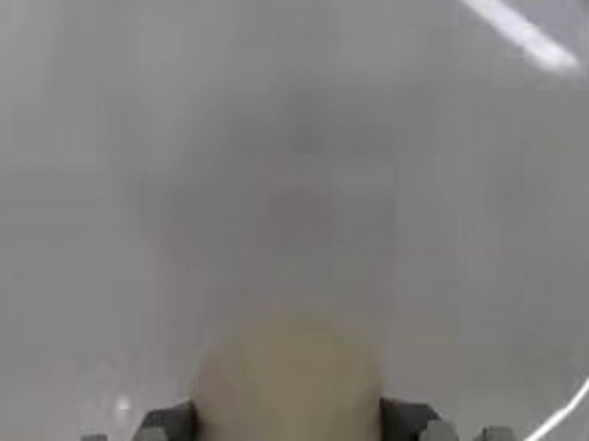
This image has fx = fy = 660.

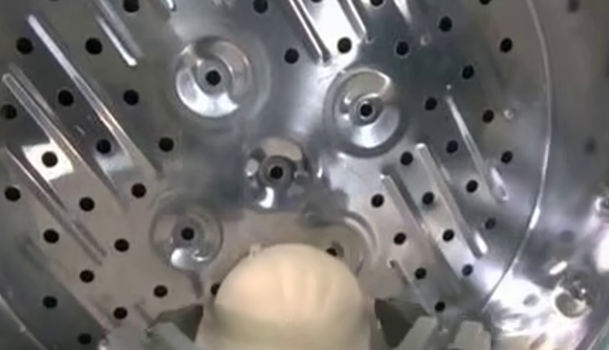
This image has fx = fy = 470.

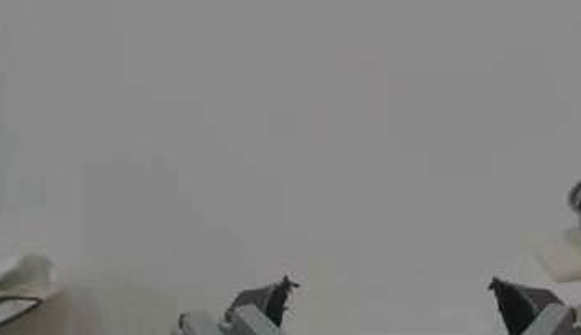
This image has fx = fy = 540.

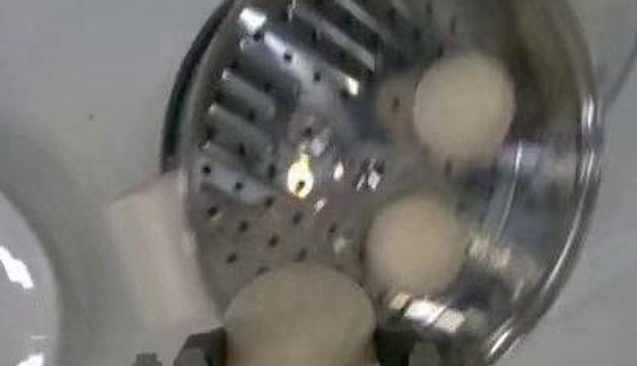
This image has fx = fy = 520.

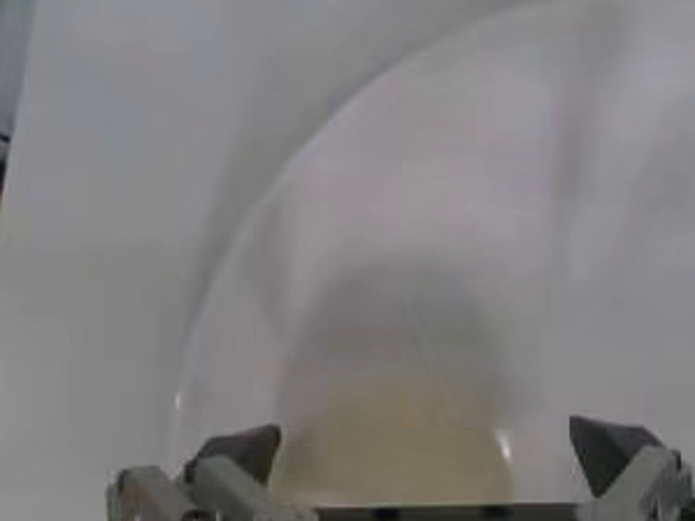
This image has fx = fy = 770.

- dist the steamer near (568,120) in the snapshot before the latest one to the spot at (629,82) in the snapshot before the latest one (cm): 34.7
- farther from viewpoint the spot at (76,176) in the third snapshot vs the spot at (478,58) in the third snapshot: spot at (76,176) in the third snapshot
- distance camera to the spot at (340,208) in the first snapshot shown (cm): 29.7
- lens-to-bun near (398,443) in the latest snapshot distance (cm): 25.5
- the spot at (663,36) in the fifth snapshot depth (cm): 24.9
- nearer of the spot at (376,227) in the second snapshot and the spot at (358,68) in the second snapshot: spot at (358,68) in the second snapshot
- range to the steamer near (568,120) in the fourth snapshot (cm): 35.8
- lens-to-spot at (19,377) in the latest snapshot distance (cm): 27.5
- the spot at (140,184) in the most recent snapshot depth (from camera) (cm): 27.6
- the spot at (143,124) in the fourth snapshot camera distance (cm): 45.6
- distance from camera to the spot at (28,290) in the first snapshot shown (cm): 27.8
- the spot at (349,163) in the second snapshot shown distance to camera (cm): 23.3
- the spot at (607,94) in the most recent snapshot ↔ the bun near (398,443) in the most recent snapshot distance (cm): 13.5
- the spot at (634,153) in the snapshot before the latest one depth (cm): 65.9
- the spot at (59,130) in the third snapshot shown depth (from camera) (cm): 73.5
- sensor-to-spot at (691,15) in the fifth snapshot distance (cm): 24.8
